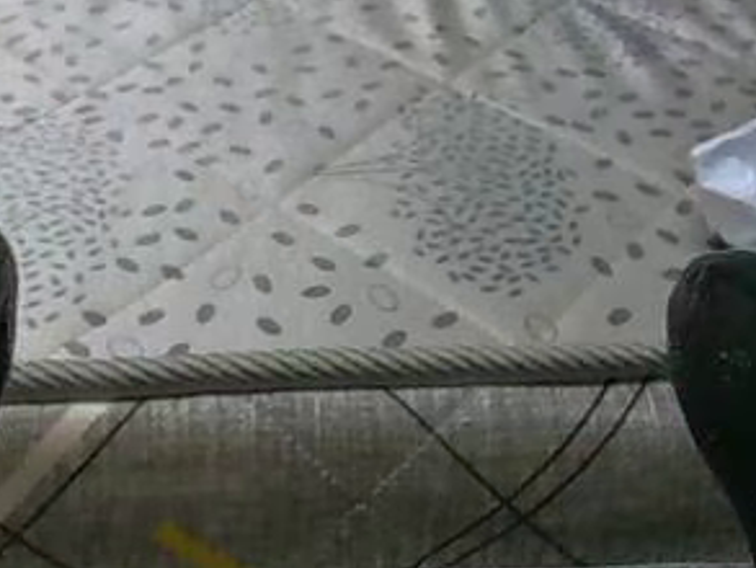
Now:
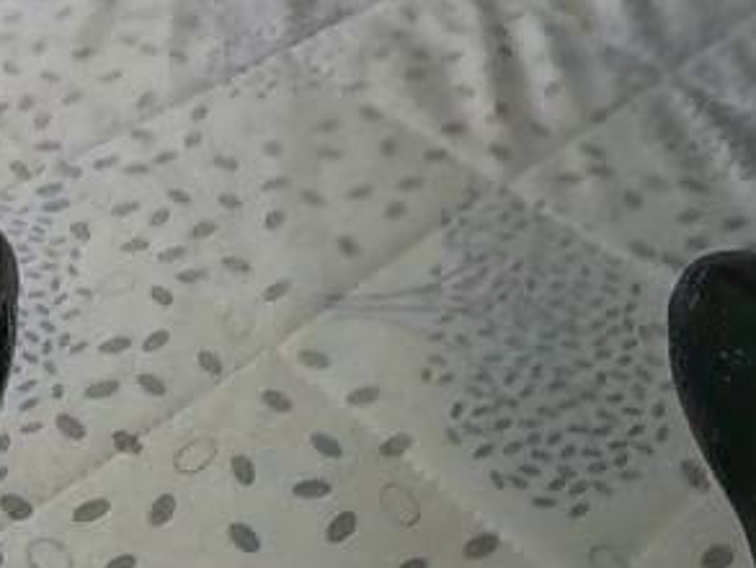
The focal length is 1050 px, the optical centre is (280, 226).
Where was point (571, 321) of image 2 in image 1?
[504, 171]
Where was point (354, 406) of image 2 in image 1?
[342, 238]
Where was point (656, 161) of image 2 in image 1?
[565, 58]
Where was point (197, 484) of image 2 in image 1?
[229, 295]
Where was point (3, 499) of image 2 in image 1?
[84, 314]
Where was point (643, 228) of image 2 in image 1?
[557, 105]
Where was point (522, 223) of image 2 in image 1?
[462, 108]
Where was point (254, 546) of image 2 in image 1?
[277, 330]
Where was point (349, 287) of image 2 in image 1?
[330, 160]
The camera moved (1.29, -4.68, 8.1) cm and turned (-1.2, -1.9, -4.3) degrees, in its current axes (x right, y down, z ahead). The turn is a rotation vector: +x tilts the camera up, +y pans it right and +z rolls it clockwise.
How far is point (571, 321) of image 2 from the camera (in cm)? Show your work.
In image 1: (504, 171)
Lens distortion: small
With the camera's turn undone = (504, 171) rotated by (1.2, 1.9, 4.3) degrees = (545, 167)
Shift in y = 167 - 321 = -154 px
Pixels from centre = 167 - 226 = -59 px
Depth = (focal length · move down - pixels from centre · move ahead) / shift = (1050 · (-4.68) - (-59) · 8.1) / (-154) = (-4914 - (-477.9)) / (-154) = -4436.1 / (-154) = 28.8 cm
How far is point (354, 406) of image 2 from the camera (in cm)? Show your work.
In image 1: (342, 238)
Lens distortion: small
With the camera's turn undone = (342, 238) rotated by (1.2, 1.9, 4.3) degrees = (377, 222)
Shift in y = 222 - 406 = -184 px
Pixels from centre = 222 - 226 = -4 px
Depth = (focal length · move down - pixels from centre · move ahead) / shift = (1050 · (-4.68) - (-4) · 8.1) / (-184) = (-4914 - (-32.4)) / (-184) = -4881.6 / (-184) = 26.5 cm
